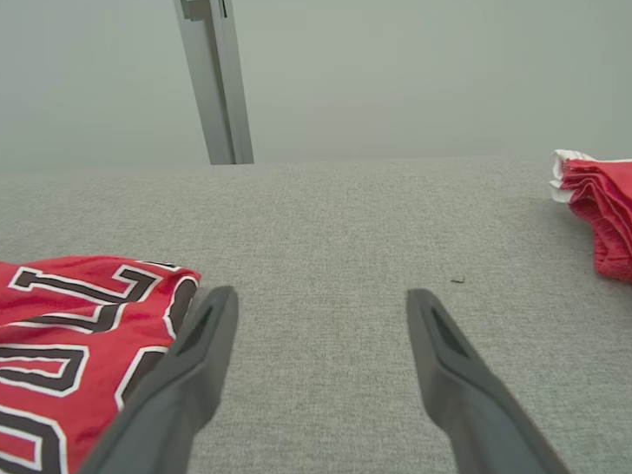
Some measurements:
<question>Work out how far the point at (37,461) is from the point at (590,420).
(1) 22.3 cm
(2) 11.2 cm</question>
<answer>1</answer>
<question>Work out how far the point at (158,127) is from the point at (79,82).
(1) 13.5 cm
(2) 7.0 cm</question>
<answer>1</answer>
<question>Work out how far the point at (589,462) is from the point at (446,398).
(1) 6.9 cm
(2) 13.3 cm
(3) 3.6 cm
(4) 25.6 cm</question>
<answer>2</answer>
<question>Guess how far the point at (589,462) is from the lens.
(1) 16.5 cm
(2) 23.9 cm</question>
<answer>1</answer>
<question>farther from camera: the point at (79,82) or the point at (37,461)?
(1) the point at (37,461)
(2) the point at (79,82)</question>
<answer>2</answer>
